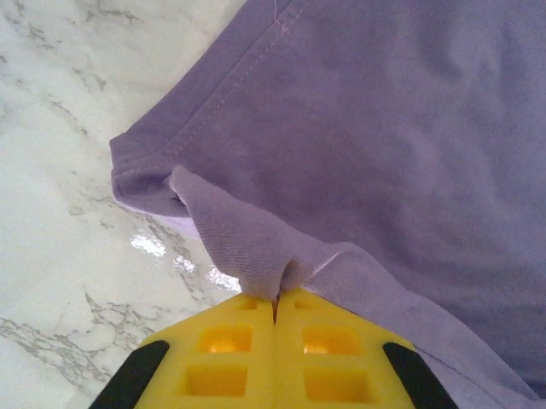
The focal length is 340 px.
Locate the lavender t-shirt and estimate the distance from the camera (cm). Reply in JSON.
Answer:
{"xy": [384, 128], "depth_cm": 15.4}

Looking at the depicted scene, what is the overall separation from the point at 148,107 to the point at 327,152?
3.28 inches

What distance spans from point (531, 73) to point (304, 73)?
103 millimetres

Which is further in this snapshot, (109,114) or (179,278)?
(179,278)

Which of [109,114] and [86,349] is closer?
[109,114]

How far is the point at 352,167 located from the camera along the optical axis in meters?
0.158

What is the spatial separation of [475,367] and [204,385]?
0.581 feet

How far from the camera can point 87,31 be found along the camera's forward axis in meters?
0.138

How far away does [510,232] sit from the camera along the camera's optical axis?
0.553 feet

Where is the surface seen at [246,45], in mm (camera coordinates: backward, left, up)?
(-142, 11, 67)

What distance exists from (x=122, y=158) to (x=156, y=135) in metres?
0.018

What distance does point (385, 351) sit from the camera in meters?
0.062

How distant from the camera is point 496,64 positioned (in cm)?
14.9

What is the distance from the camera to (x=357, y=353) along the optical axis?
64mm

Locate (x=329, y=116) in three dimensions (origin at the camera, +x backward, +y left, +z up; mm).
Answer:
(-152, -26, 39)

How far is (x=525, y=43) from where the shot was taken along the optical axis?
0.146 m

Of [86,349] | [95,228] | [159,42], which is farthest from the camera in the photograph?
[86,349]

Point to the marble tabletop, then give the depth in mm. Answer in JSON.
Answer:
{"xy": [60, 170], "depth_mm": 155}

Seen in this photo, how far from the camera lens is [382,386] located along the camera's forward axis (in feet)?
0.174
